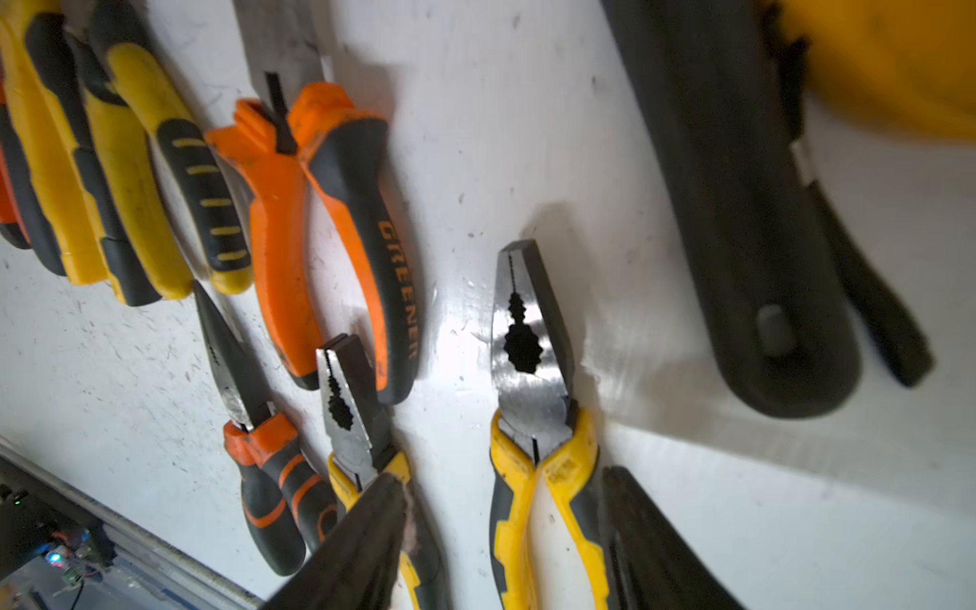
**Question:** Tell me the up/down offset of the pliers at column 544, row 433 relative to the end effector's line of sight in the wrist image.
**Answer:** Up 9 mm

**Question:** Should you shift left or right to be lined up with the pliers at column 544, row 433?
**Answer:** Right

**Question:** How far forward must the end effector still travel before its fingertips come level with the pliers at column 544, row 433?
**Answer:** 12 mm

